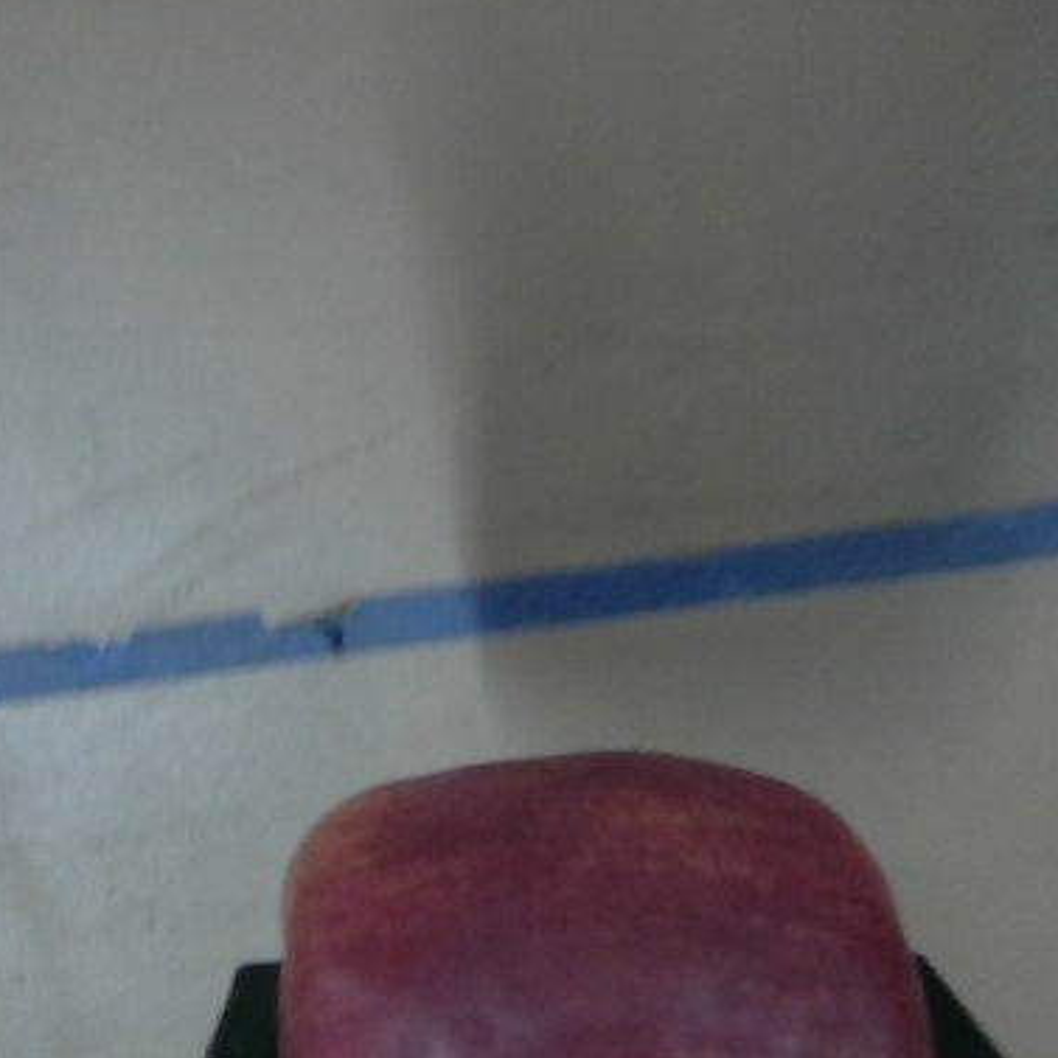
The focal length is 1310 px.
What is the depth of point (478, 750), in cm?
22.2
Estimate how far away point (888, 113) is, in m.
0.18
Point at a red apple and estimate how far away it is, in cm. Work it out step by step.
Location: (604, 983)
Edge pixels: (282, 987), (919, 987)
Size in the image = 919 - 282 = 637 px
Actual size ≈ 6.2 cm
Depth = focal length · actual size / size in the image = 1310 · 6.2 / 637 = 12.8 cm
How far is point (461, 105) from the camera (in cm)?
18.3
